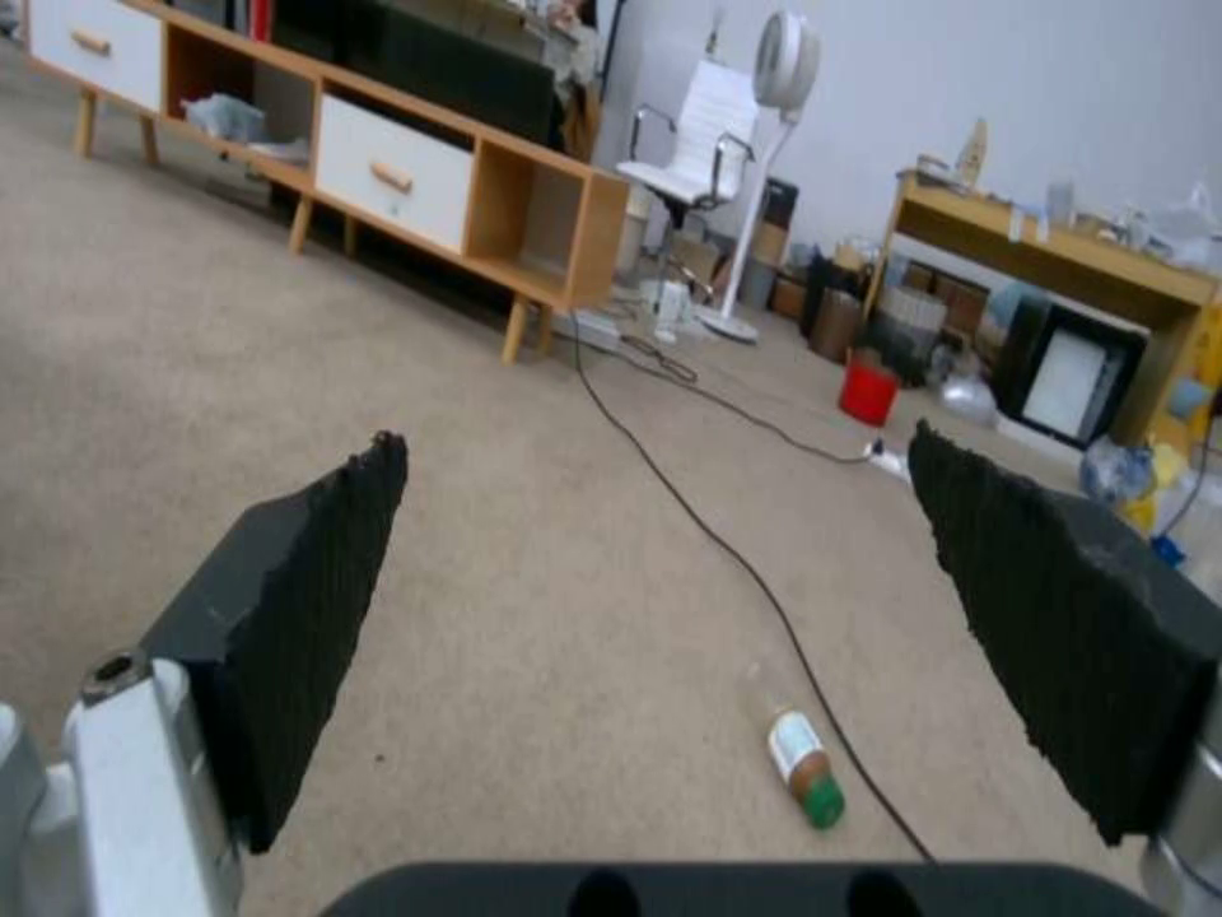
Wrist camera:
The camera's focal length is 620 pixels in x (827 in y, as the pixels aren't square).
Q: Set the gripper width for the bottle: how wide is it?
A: about 4.9 cm
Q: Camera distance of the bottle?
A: about 60.9 cm
